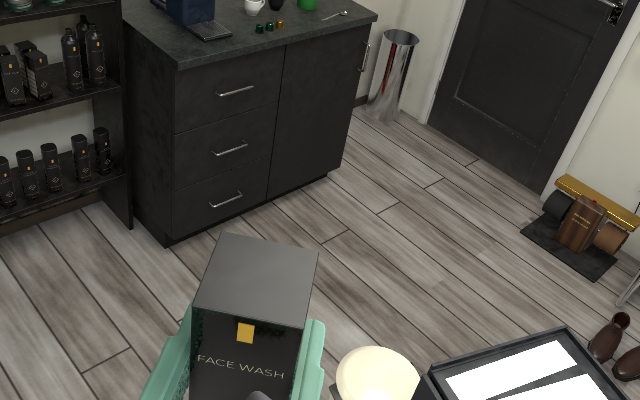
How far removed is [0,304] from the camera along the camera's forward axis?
2.09 m

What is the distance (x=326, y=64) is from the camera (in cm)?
235.1

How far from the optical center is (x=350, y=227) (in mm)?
2699

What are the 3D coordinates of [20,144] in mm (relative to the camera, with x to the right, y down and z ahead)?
(-1092, -202, 2172)

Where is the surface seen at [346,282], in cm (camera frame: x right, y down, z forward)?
(10.8, 33.7, 243.5)

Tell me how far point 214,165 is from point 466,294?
1.17 m

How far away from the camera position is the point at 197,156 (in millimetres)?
2142

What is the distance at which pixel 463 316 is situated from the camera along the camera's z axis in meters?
2.39

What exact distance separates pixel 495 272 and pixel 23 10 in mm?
2051

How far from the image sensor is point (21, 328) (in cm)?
203.2

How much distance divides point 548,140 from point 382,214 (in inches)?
36.79

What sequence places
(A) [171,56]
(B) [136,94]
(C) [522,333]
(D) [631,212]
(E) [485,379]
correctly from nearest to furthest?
(E) [485,379], (A) [171,56], (B) [136,94], (C) [522,333], (D) [631,212]

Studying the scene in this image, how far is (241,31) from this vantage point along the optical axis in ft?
6.74

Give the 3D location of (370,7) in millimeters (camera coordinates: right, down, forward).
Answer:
(264, -1008, 3118)

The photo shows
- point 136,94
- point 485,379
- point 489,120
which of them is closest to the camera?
point 485,379

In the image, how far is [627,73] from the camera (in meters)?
2.58

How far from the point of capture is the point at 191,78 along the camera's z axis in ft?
6.30

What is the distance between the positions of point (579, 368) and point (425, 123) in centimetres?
239.3

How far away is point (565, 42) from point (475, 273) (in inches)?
45.18

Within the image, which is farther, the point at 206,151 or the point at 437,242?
the point at 437,242

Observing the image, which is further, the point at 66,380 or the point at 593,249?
the point at 593,249

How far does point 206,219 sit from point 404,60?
4.887ft

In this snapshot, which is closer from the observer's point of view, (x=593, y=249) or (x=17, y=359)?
(x=17, y=359)
